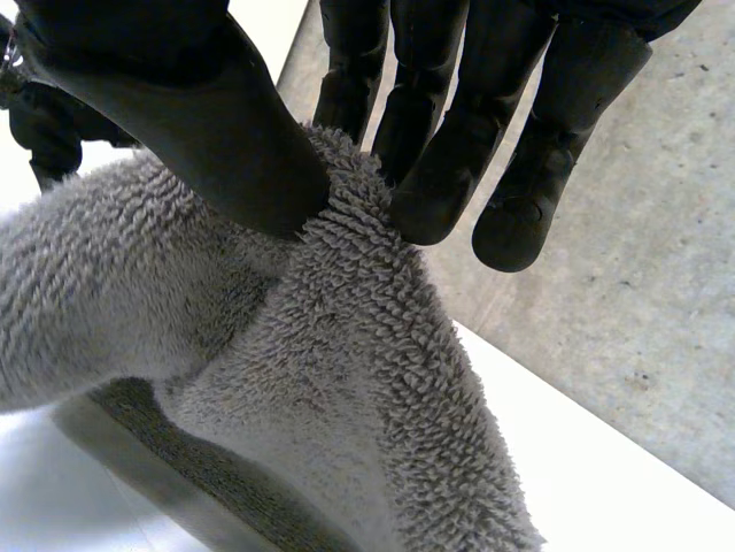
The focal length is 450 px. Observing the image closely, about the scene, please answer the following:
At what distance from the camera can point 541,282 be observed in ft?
2.051

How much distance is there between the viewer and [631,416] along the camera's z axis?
0.566 m

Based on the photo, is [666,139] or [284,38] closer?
[666,139]

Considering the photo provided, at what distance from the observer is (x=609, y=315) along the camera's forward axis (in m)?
0.579

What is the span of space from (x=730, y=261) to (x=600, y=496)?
0.307m

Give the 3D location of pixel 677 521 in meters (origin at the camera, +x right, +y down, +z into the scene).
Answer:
(0.308, 0.245, 0.441)

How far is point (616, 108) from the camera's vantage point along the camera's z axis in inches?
22.52

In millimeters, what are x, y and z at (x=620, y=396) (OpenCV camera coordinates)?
(328, 158, 572)

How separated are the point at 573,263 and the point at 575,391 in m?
0.170

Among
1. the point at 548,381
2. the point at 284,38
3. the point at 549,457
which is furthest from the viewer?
the point at 284,38

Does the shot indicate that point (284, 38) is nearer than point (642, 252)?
No

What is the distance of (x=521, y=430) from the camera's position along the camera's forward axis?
0.490 meters

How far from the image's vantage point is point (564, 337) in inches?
24.00

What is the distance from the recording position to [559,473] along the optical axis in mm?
443

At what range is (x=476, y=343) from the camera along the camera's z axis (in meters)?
0.648

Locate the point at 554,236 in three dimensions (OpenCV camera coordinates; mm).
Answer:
(260, -49, 616)

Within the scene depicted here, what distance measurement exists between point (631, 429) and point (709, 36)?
477 mm

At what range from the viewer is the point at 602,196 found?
1.910 ft

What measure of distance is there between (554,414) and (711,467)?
0.598 ft

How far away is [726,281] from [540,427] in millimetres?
271

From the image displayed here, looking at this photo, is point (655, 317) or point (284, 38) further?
point (284, 38)

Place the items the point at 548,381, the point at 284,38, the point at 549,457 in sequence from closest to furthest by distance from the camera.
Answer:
the point at 549,457 → the point at 548,381 → the point at 284,38

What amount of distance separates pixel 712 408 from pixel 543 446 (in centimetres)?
22.1
